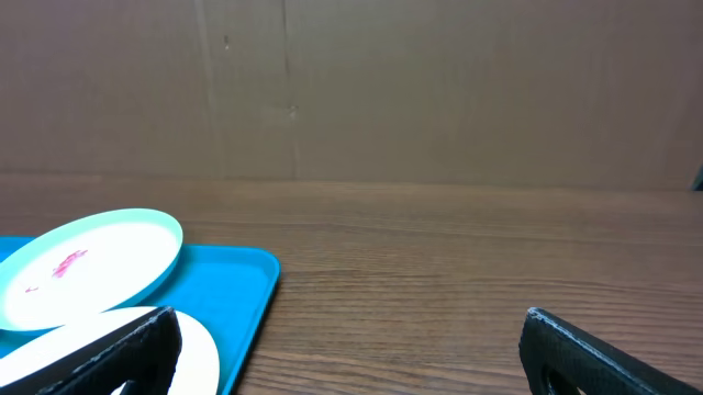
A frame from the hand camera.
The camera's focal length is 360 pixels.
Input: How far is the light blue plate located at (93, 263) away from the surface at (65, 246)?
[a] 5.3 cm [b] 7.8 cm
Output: a
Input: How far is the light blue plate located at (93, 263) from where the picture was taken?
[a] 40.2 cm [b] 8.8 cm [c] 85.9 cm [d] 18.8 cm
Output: a
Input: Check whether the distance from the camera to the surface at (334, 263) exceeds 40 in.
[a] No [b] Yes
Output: a
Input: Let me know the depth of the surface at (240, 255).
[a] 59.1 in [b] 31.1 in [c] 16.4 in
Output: c
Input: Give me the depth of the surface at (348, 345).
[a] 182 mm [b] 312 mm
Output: b
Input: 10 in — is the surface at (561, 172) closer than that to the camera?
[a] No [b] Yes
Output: a
